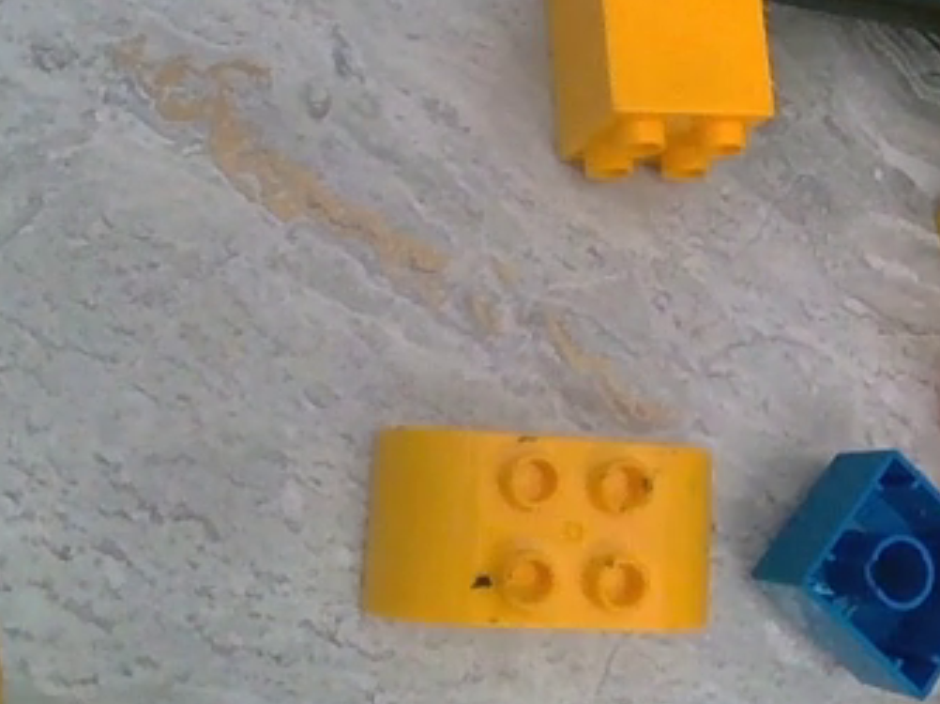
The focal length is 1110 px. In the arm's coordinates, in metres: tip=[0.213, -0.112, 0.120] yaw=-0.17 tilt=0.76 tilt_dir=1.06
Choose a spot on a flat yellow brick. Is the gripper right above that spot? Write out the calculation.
Flat yellow brick: pixel (538, 530)
Going straight down, the gripper lands at: (362, 599)
Gap right in the picture ≈ 0.027 m
Gap up in the picture ≈ 0.012 m
Picture right, in the arm's axes = (cos(yaw), sin(yaw)) = (cos(-0.17), sin(-0.17)) = (0.986, -0.169)
Picture up, in the arm's axes = (-sin(yaw), cos(yaw)) = (0.169, 0.986)
Move = gap right * picture right + gap up * picture up = 0.027 * (0.986, -0.169) + 0.012 * (0.169, 0.986) = (0.029, 0.007) m
Goal = tip + move = (0.213, -0.112) + (0.029, 0.007) = (0.242, -0.105) m
Distance to move = sqrt(0.029^2 + 0.007^2) = 0.030 m
Lined up (within 0.02 m)? 0.030 >= 0.02, so no
